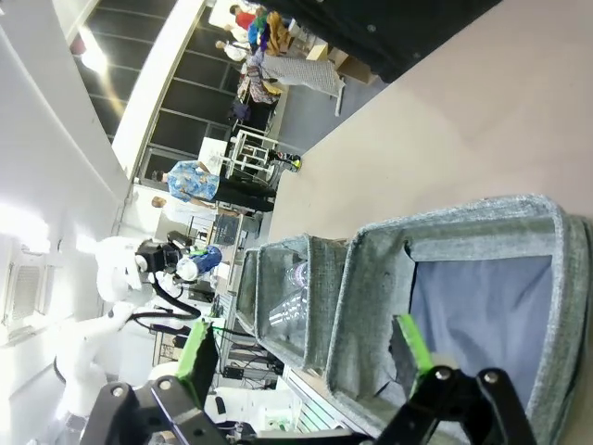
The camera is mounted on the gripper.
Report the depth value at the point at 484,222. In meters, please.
0.301 meters

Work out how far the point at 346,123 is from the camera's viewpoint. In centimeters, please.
76.3 centimeters

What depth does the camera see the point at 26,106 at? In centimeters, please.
178.1 centimeters

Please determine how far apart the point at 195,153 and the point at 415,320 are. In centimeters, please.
615.3 centimeters

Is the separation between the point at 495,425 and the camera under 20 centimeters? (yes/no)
yes

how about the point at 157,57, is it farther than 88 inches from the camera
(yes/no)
yes

